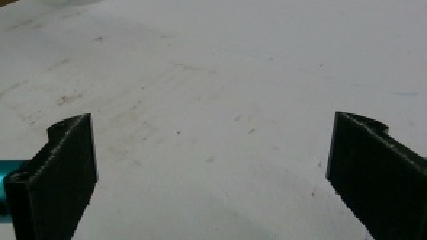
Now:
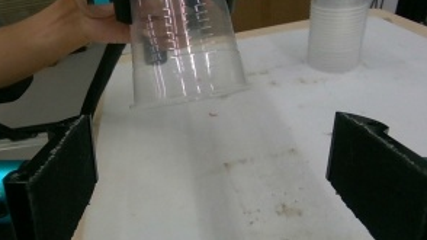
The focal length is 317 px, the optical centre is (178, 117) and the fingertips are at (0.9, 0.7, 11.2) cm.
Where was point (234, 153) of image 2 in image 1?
[5, 84]
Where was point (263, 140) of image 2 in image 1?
[35, 64]
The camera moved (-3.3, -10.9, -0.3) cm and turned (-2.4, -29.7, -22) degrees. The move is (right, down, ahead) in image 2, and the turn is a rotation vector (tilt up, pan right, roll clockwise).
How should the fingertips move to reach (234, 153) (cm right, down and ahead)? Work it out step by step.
Match in image 1: (5, 84)
Lens distortion: small
With the camera's turn undone = (5, 84) rotated by (2.4, 29.7, 22) degrees = (204, 49)
Parallax in y = 49 - 153 = -104 px
Pixels from centre = 49 - 117 = -68 px
Depth = (focal length * move down - pixels from centre * move ahead) / parallax = (317 * (-10.9) - (-68) * (-0.3)) / (-104) = (-3455.3 - 20.4) / (-104) = -3475.7 / (-104) = 33.4 cm
Right of the camera = (x - centre x) * depth / focal length = (234 - 178) * 33.4 / 317 = 5.9 cm
Down from the camera = (y - centre y) * depth / focal length = (153 - 117) * 33.4 / 317 = 3.8 cm
Offset = (right, down, depth) - fingertips = (5.9, 3.8, 33.4) - (0.9, 0.7, 11.2) = (5.0, 3.1, 22.2) cm
Between the fingers? no
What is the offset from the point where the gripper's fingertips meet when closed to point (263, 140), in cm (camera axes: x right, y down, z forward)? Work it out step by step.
Match in image 1: (35, 64)
Lens distortion: small
With the camera's turn undone = (35, 64) rotated by (2.4, 29.7, 22) degrees = (234, 38)
Parallax in y = 38 - 140 = -102 px
Pixels from centre = 38 - 117 = -79 px
Depth = (focal length * move down - pixels from centre * move ahead) / parallax = (317 * (-10.9) - (-79) * (-0.3)) / (-102) = (-3455.3 - 23.7) / (-102) = -3479 / (-102) = 34.1 cm
Right of the camera = (x - centre x) * depth / focal length = (263 - 178) * 34.1 / 317 = 9.1 cm
Down from the camera = (y - centre y) * depth / focal length = (140 - 117) * 34.1 / 317 = 2.5 cm
Offset = (right, down, depth) - fingertips = (9.1, 2.5, 34.1) - (0.9, 0.7, 11.2) = (8.2, 1.8, 22.9) cm
Between the fingers? no
